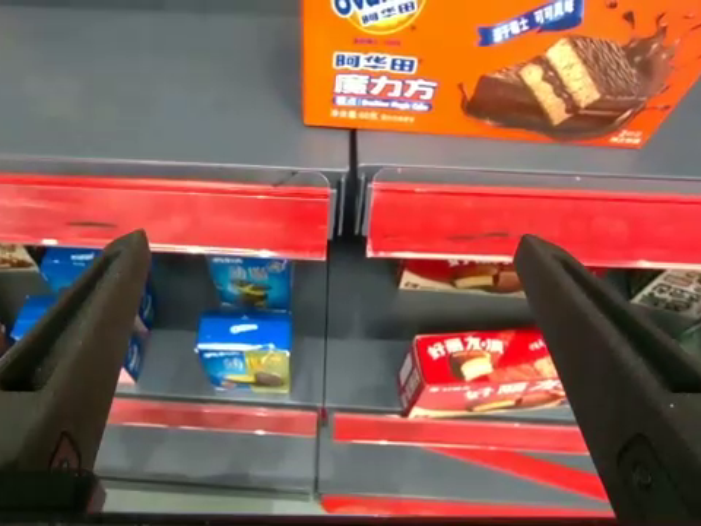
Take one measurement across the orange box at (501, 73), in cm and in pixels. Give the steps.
Real size ≈ 18.6 cm
Edges: (303, 73), (700, 73)
Size in the image = 700 − 303 = 397 px
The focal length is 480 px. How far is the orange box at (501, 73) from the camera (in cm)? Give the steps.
Distance from the camera = focal length × real size / size in the image = 480 × 18.6 / 397 = 22.5 cm
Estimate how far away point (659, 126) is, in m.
0.266
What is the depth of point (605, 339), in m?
0.089
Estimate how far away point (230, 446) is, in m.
0.861
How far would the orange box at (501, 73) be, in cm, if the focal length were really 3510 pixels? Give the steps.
Distance from the camera = focal length × real size / size in the image = 3510 × 18.6 / 397 = 164.4 cm
